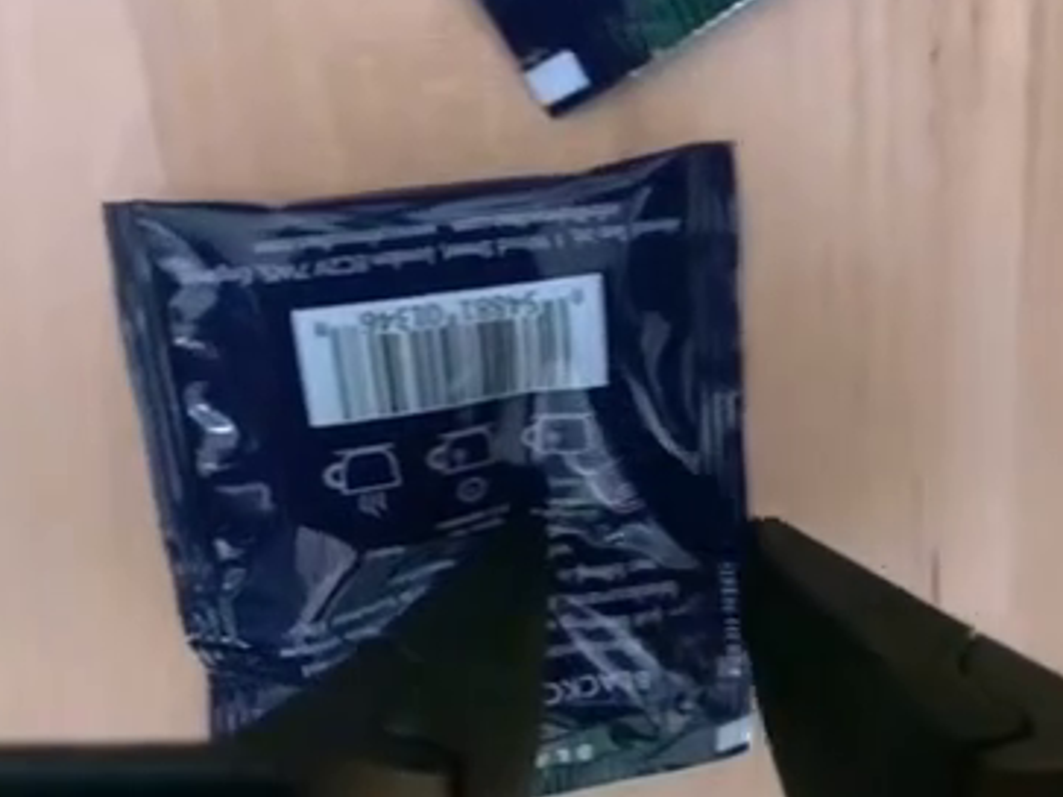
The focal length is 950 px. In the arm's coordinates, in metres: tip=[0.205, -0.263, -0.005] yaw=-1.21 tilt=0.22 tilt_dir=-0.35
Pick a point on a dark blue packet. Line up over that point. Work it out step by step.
Dark blue packet: pixel (452, 464)
Going straight down, the gripper lands at: (648, 566)
Offset right in the picture ≈ -0.023 m
Offset up in the picture ≈ 0.014 m
Picture right, in the arm's axes = (cos(yaw), sin(yaw)) = (cos(-1.21), sin(-1.21)) = (0.353, -0.936)
Picture up, in the arm's axes = (-sin(yaw), cos(yaw)) = (0.936, 0.353)
Move = offset right × picture right + offset up × picture up = -0.023 × (0.353, -0.936) + 0.014 × (0.936, 0.353) = (0.005, 0.026) m
Target = tip + move = (0.205, -0.263) + (0.005, 0.026) = (0.210, -0.237) m
Length of the move = √(0.005² + 0.026²) = 0.026 m
Already lined up (within 0.02 m)? 0.026 ≥ 0.02, so no
